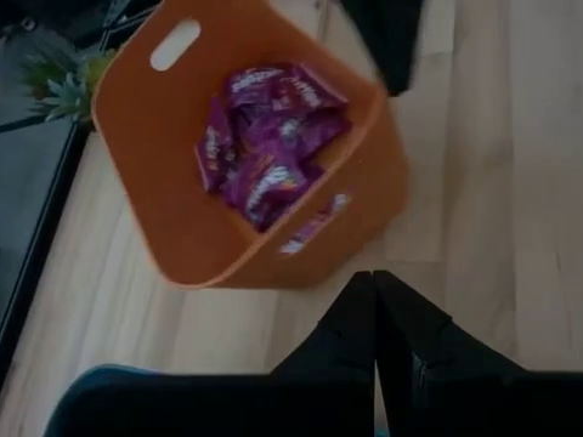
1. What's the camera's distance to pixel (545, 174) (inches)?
roughly 10.1 in
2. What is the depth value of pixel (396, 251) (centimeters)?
roughly 29.7 cm
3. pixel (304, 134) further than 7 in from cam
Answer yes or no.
yes
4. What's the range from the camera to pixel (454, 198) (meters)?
roughly 0.285 m
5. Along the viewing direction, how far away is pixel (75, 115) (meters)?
roughly 0.483 m
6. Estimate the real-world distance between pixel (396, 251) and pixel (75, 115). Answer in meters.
roughly 0.407 m
